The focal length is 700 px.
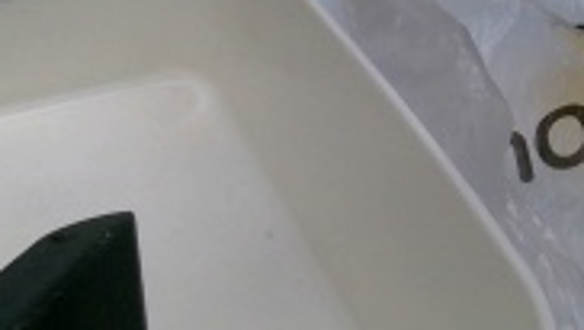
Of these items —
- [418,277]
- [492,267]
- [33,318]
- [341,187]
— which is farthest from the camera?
[341,187]

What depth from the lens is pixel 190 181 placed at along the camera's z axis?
0.975 feet

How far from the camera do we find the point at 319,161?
0.240m

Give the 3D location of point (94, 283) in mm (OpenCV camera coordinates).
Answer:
(-23, 14, 86)

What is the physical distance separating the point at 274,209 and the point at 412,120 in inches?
4.59

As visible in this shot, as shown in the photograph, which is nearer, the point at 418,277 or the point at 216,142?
the point at 418,277

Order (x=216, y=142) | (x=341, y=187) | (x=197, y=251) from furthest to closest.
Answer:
(x=216, y=142), (x=197, y=251), (x=341, y=187)

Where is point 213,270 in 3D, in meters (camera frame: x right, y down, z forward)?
(-0.028, 0.039, 0.261)

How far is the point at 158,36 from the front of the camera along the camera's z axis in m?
0.335

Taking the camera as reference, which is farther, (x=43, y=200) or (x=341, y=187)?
(x=43, y=200)

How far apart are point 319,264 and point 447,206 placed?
104 millimetres

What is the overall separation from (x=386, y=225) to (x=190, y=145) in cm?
13.9

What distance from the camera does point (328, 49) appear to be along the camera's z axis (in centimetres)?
21.4

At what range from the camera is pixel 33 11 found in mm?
313

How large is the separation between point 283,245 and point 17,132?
5.39 inches

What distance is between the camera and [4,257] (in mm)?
269

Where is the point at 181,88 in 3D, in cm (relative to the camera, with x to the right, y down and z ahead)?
(-5.2, -3.6, 34.4)

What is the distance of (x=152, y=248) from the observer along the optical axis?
10.65 inches

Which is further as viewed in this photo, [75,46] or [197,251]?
[75,46]

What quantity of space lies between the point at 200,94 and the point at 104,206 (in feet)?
0.261

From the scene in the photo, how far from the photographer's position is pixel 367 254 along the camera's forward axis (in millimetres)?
217

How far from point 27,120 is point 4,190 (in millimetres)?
45

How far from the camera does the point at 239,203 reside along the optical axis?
0.940ft
